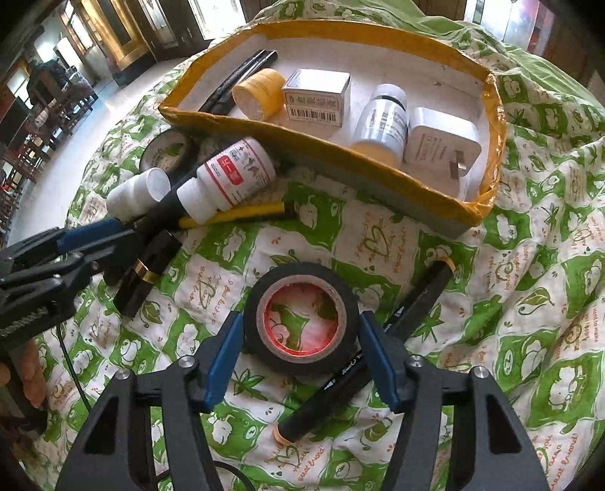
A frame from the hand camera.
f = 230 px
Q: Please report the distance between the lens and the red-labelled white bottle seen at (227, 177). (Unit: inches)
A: 5.0 inches
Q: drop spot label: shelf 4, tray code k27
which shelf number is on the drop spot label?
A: shelf 4
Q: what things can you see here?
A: tape rolls, pens, bottles, small boxes, an open box, patterned cloth, grippers
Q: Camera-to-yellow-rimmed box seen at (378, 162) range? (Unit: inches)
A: 4.1 inches
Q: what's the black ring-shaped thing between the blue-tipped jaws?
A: a roll of black tape
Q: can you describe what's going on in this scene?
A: a gripper with blue-tipped jaws is reaching around a roll of black tape on a green and white patterned cloth. behind it there's an open box with a yellow edge holding bottles, small cartons and pens, with more pens and bottles lying around it. another gripper comes in from the left, near the loose bottles.
